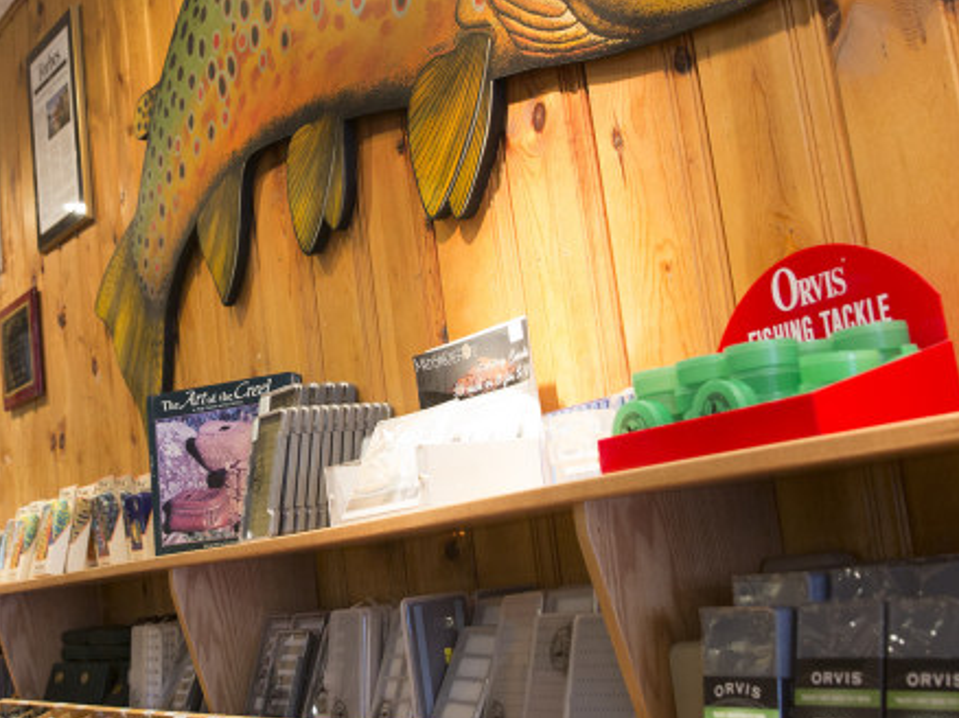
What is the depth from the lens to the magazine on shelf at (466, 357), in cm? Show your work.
Edges: (414, 374), (531, 350)
Physical span across the line of sight ≈ 20.3 cm
Span in the image = √((531 − 414)² + (374 − 350)²) = 119 px
Focal length ≈ 1430 px
Depth = focal length × physical span / span in the image = 1430 × 20.3 / 119 = 243.9 cm
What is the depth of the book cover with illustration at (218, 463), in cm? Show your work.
Edges: (222, 382), (221, 544)
Physical span across the line of sight ≈ 32.2 cm
Span in the image = √((222 − 221)² + (544 − 382)²) = 162 px
Depth = focal length × physical span / span in the image = 1430 × 32.2 / 162 = 284.2 cm
